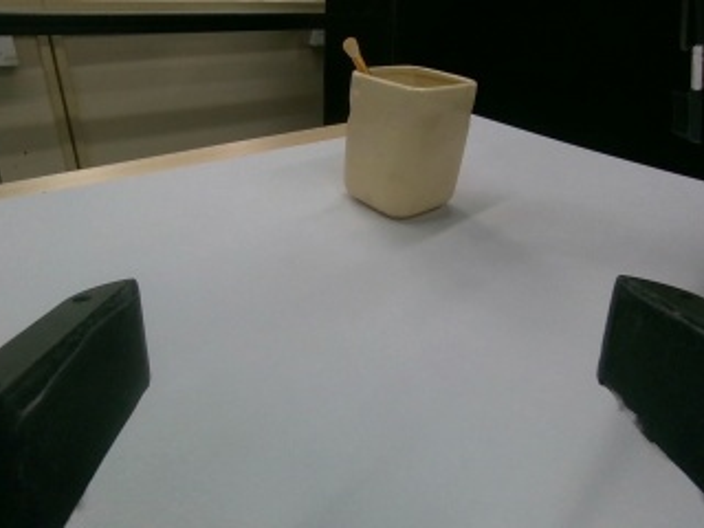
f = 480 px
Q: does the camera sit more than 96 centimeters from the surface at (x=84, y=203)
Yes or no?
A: no
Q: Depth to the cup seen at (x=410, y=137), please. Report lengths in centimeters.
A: Roughly 37.1 centimeters from the viewpoint.
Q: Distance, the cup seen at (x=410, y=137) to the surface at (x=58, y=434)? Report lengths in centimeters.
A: approx 34.4 centimeters
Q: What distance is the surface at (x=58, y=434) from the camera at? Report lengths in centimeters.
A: 6.0 centimeters.
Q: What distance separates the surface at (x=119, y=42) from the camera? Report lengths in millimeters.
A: Its depth is about 1333 millimeters.
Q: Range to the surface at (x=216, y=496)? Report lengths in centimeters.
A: Approximately 18.6 centimeters.
